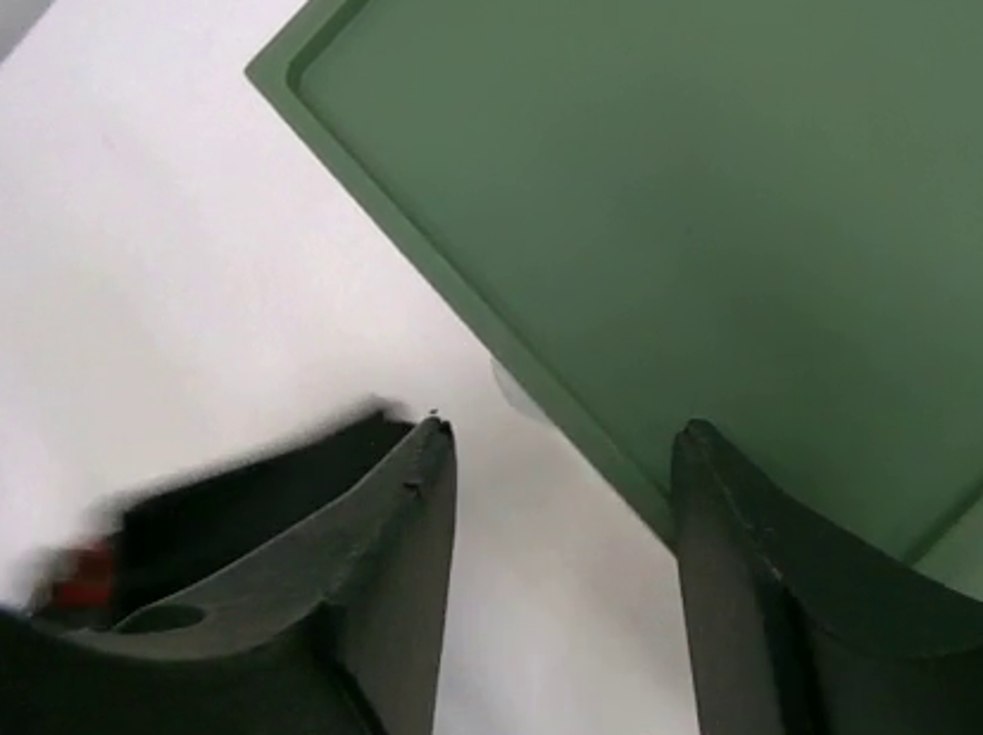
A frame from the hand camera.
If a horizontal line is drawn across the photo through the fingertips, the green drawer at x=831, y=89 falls above it.
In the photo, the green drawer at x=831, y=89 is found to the right of the gripper.
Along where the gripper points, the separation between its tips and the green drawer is 5.3 cm.
